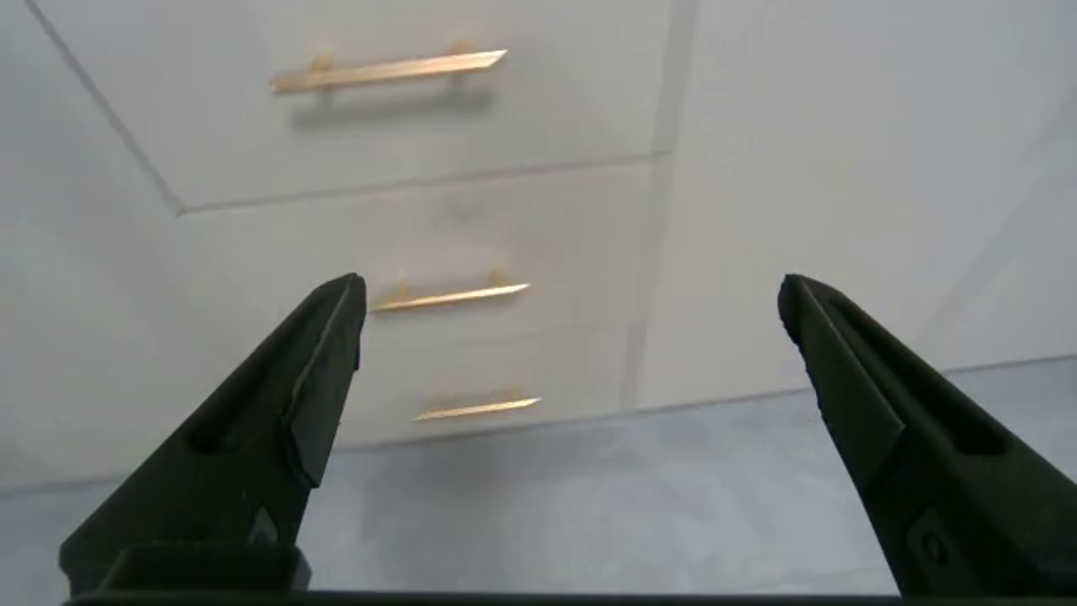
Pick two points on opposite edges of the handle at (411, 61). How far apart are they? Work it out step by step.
Physical size ≈ 15.4 cm
Endpoints: (274, 78), (505, 51)
Size in the image = √((505 - 274)² + (78 - 51)²) = 233 px
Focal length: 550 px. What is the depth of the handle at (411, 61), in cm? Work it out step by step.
Depth = focal length × physical size / size in the image = 550 × 15.4 / 233 = 36.4 cm
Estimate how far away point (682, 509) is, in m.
0.804
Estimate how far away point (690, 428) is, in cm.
88.1
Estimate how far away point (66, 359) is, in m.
0.563
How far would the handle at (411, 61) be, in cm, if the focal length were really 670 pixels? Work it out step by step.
Depth = focal length × physical size / size in the image = 670 × 15.4 / 233 = 44.3 cm
